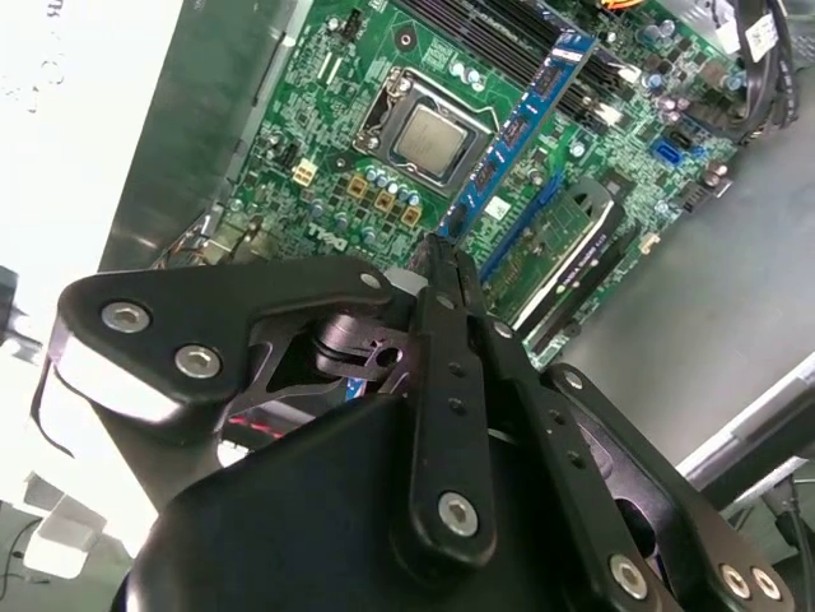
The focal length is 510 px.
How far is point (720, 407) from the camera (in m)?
0.210
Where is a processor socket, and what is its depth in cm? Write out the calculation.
Position in the image: (428, 134)
Edges: (405, 171), (448, 90)
Span in the image = sqrt((448 - 405)**2 + (171 - 90)**2) = 92 px
True span ~ 4.9 cm
Depth = focal length * true span / span in the image = 510 * 4.9 / 92 = 27.2 cm
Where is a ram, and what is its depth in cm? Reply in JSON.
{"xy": [530, 110], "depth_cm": 17.3}
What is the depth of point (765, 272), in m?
0.239
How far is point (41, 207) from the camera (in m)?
0.162
